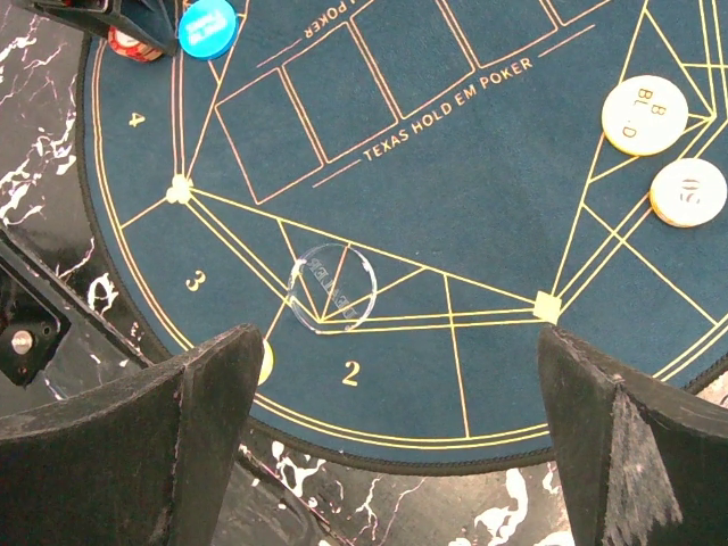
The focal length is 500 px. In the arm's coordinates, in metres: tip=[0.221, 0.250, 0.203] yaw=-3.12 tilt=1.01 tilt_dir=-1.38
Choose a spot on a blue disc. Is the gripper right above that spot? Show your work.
Blue disc: pixel (208, 23)
Going straight down, the gripper lands at: (476, 335)
Gap right in the image ~ -0.202 m
Gap up in the image ~ 0.242 m
Image right, in the arm's axes = (cos(yaw), sin(yaw)) = (cos(-3.12), sin(-3.12)) = (-1.000, -0.022)
Image up, in the arm's axes = (-sin(yaw), cos(yaw)) = (0.022, -1.000)
Move = gap right * image right + gap up * image up = -0.202 * (-1.000, -0.022) + 0.242 * (0.022, -1.000) = (0.207, -0.238) m
Goal = tip + move = (0.221, 0.250) + (0.207, -0.238) = (0.428, 0.012) m
Length of the move = sqrt(0.207**2 + (-0.238)**2) = 0.315 m
Lined up (within 0.02 m)? 0.315 >= 0.02, so no
